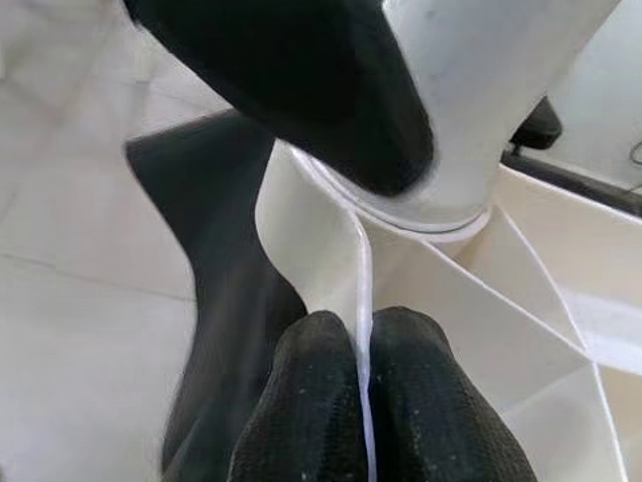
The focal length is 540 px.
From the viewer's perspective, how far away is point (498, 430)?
0.062m

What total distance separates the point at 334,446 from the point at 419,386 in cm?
1.4

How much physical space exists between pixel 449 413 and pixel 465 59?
0.301ft

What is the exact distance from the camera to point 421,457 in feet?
0.196

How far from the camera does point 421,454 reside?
0.060 meters

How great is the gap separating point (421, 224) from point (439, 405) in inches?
3.05

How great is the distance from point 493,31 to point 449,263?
55mm

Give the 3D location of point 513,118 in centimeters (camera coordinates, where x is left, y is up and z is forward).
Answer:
(-4.8, 3.1, 13.8)

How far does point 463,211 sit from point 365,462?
9.1 centimetres

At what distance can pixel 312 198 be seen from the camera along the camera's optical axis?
0.130 meters

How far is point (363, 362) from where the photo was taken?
78mm

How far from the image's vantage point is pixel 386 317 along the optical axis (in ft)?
0.281

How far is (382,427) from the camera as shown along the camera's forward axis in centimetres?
6.8

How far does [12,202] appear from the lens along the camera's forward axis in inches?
39.40

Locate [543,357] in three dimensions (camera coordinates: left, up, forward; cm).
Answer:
(-5.8, -3.0, 14.1)

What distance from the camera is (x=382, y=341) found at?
0.078 metres

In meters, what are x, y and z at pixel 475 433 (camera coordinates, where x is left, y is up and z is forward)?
(-0.017, -0.021, 0.060)
